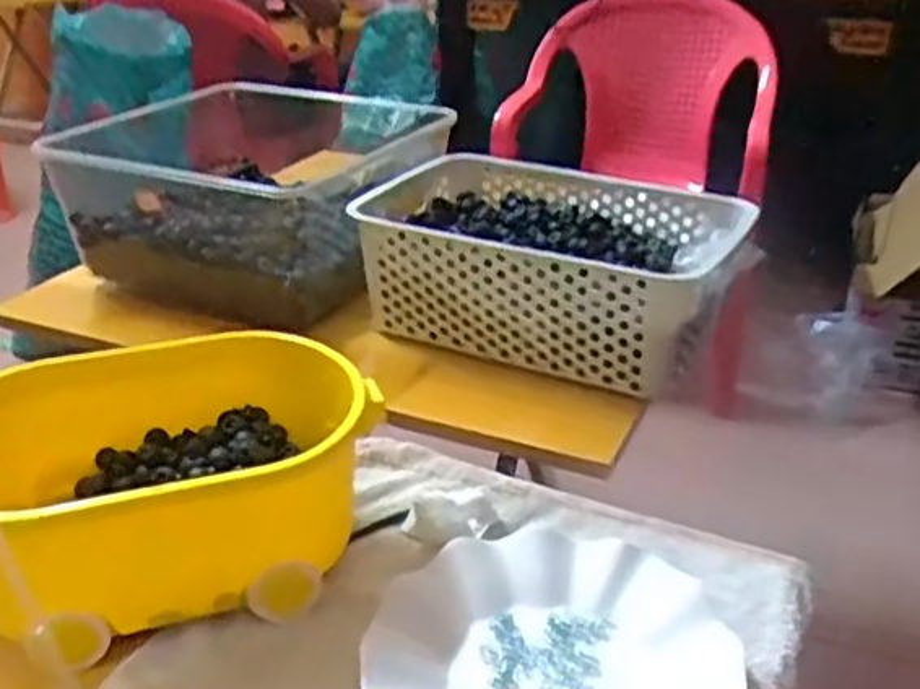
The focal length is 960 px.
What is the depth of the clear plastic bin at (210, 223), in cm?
95.3
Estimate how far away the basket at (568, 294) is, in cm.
85.0
